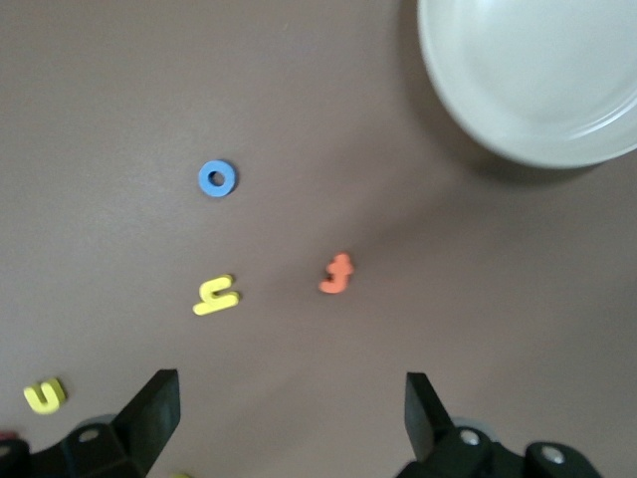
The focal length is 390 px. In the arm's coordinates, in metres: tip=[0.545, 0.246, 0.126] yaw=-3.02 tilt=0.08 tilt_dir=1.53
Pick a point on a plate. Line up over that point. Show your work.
Plate: at (535, 75)
Spot straight below the gripper: (307, 287)
Offset right in the picture ≈ 0.156 m
Offset up in the picture ≈ 0.148 m
Picture right, in the arm's axes = (cos(yaw), sin(yaw)) = (cos(-3.02), sin(-3.02)) = (-0.993, -0.121)
Picture up, in the arm's axes = (-sin(yaw), cos(yaw)) = (0.121, -0.993)
Move = offset right × picture right + offset up × picture up = 0.156 × (-0.993, -0.121) + 0.148 × (0.121, -0.993) = (-0.137, -0.166) m
Goal = tip + move = (0.545, 0.246) + (-0.137, -0.166) = (0.408, 0.080) m
Length of the move = √((-0.137)² + (-0.166)²) = 0.215 m
Already lined up (within 0.02 m)? 0.215 ≥ 0.02, so no
